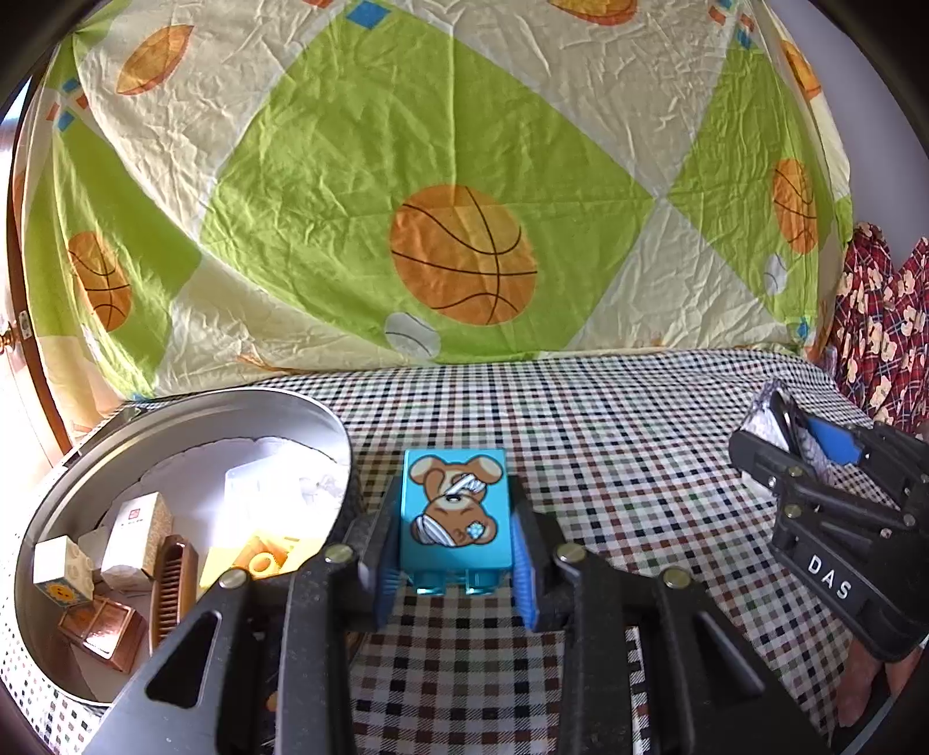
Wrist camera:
Suppose the frame gets spun around a half turn. Would the brown comb seen at [175, 567] then be to the left or right of the turquoise toy block seen at [456, 491]?
A. right
B. left

A

Printed on a clear overhead transparency and flipped over, which side of the brown comb seen at [175, 567] would the turquoise toy block seen at [456, 491] show up on, left or right?
A. left
B. right

A

